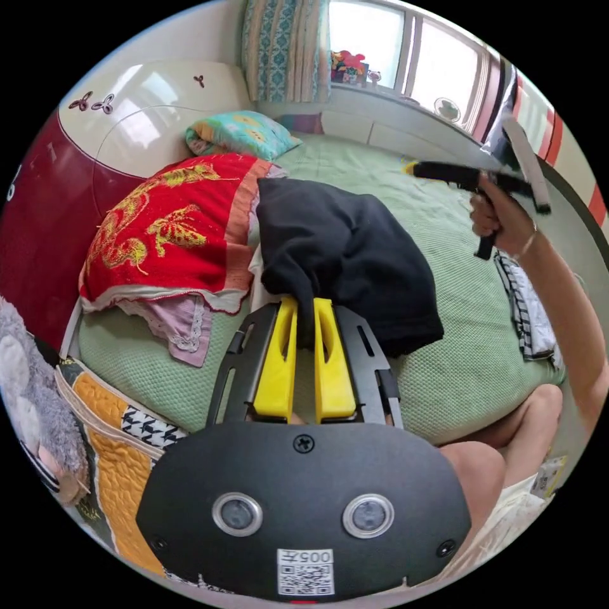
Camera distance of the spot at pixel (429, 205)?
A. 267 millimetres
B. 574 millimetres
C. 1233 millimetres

B. 574 millimetres

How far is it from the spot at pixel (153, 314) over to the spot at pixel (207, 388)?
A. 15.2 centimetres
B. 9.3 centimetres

A. 15.2 centimetres

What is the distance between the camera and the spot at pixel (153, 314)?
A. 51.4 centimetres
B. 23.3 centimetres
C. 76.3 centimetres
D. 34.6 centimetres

B. 23.3 centimetres

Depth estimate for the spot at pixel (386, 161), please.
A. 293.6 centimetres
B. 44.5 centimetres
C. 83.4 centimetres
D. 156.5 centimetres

C. 83.4 centimetres

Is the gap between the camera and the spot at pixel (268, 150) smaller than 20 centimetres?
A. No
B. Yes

A. No

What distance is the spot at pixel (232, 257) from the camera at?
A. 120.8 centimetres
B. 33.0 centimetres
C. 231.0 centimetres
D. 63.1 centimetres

B. 33.0 centimetres

